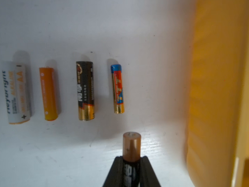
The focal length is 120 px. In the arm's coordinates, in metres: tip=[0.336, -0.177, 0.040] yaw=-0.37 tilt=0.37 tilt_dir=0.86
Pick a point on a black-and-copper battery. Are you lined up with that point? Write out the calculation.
Black-and-copper battery: pixel (131, 145)
Where the gripper would land: (132, 160)
Offset right in the image ≈ -0.002 m
Offset up in the image ≈ 0.020 m
Image right, in the arm's axes = (cos(yaw), sin(yaw)) = (cos(-0.37), sin(-0.37)) = (0.932, -0.362)
Image up, in the arm's axes = (-sin(yaw), cos(yaw)) = (0.362, 0.932)
Move = offset right × image right + offset up × image up = -0.002 × (0.932, -0.362) + 0.020 × (0.362, 0.932) = (0.005, 0.019) m
Goal = tip + move = (0.336, -0.177) + (0.005, 0.019) = (0.341, -0.158) m
Distance to move = √(0.005² + 0.019²) = 0.01965 m
Lined up (within 0.02 m)? 0.01965 < 0.02, so yes
